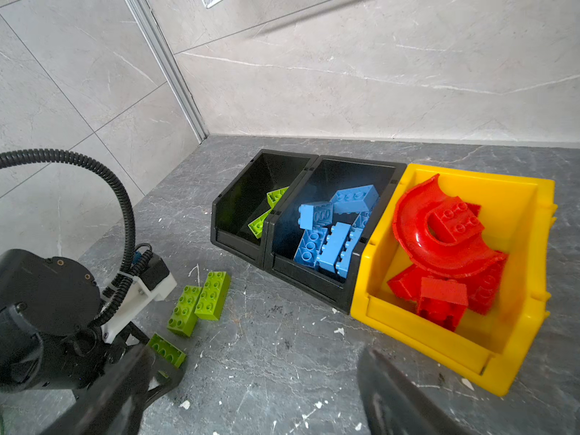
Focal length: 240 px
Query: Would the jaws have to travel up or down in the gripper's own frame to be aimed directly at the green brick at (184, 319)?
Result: down
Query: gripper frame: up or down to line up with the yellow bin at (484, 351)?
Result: down
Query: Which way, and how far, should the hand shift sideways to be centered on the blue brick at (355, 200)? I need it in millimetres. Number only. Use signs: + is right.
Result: 147
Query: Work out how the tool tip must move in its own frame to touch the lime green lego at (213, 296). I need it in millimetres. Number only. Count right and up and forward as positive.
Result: (-56, -164, 202)
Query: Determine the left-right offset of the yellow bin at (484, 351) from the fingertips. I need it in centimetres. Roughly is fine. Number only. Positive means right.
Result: 18
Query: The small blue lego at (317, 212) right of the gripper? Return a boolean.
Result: true
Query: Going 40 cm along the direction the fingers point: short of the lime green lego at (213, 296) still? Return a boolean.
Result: false
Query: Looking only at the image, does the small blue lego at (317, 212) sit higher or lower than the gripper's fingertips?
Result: higher
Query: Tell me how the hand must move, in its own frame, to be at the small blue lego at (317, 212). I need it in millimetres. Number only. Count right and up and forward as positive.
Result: (89, -57, 238)
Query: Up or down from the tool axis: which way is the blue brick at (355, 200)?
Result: down
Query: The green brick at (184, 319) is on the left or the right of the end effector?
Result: left
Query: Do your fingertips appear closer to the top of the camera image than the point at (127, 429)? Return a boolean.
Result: true
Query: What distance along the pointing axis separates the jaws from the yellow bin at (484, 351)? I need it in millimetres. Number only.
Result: 63
